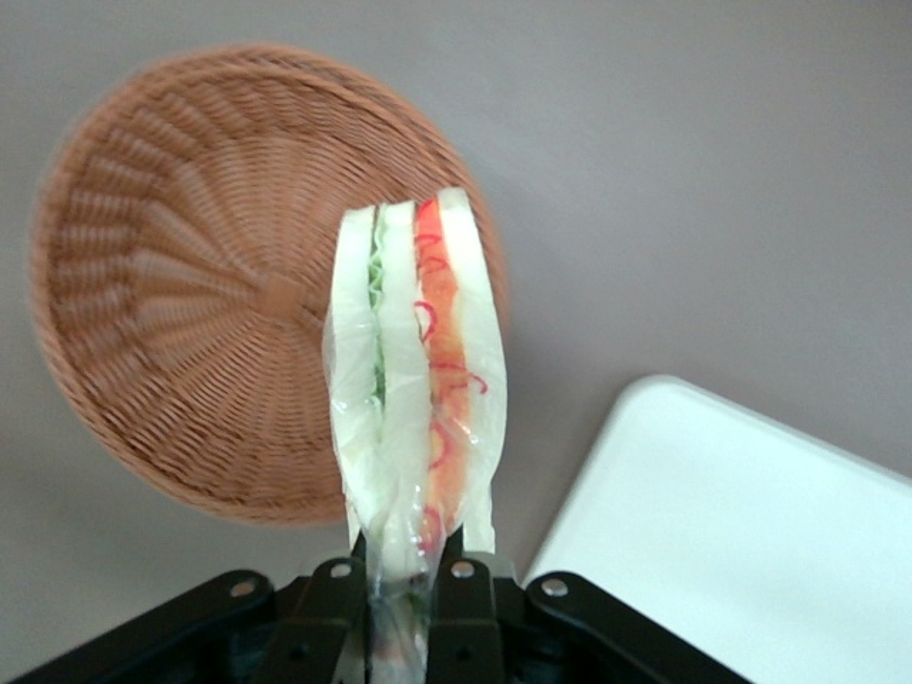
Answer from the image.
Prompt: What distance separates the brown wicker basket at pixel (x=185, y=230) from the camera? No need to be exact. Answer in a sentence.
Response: It's 370 mm away.

